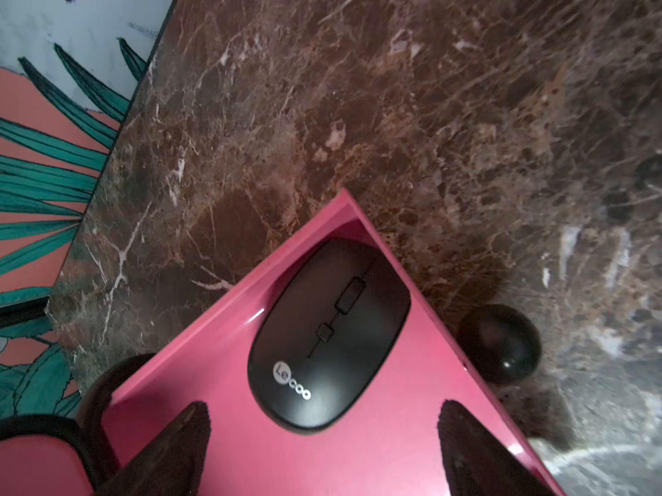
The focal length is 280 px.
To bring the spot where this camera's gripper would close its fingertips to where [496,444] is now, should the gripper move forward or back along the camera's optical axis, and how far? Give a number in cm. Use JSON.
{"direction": "back", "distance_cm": 2.1}

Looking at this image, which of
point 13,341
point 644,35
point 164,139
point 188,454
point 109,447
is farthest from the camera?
point 13,341

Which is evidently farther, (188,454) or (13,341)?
(13,341)

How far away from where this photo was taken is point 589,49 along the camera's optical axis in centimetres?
11.6

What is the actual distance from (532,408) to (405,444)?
0.067 metres

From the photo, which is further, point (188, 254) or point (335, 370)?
point (188, 254)

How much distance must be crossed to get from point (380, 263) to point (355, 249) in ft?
0.045

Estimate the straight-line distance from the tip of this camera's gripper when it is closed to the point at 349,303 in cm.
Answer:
4.4

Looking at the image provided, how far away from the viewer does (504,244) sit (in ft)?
0.461

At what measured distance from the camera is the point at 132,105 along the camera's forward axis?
0.270 m

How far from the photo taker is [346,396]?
122 mm

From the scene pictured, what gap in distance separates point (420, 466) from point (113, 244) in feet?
1.260

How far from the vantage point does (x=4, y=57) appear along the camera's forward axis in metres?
0.220

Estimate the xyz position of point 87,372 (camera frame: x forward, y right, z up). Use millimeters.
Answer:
(452, -415, -197)

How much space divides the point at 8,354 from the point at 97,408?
587mm

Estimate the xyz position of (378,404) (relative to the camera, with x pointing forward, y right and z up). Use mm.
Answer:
(152, 26, -80)

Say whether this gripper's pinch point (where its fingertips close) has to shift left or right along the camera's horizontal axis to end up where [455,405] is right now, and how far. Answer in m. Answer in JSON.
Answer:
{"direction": "right", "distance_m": 0.043}

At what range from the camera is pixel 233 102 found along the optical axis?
20.8 centimetres

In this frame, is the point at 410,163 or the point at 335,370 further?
the point at 410,163

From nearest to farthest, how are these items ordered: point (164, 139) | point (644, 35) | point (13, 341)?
point (644, 35), point (164, 139), point (13, 341)

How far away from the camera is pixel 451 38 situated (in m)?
0.138

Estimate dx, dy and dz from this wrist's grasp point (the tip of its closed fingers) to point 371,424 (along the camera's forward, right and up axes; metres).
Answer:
(0.060, 0.025, -0.039)

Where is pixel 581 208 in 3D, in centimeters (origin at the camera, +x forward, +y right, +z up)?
(12.5, 10.8, 1.6)

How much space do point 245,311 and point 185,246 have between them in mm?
153

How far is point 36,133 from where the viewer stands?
0.278 meters

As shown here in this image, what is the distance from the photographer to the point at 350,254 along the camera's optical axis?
133 millimetres

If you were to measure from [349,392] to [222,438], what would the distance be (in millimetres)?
101
